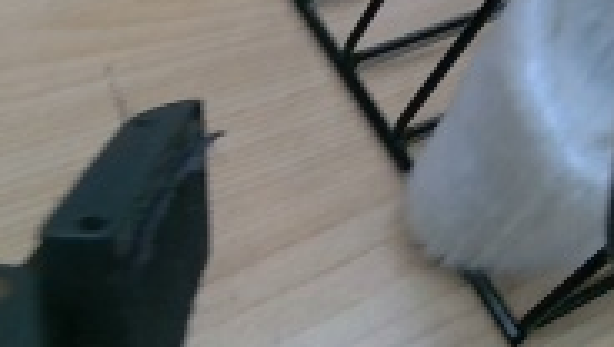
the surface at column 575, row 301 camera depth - 183 mm
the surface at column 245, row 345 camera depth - 181 mm
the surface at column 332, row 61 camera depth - 227 mm
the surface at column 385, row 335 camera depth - 183 mm
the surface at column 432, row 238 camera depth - 182 mm
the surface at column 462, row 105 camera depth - 159 mm
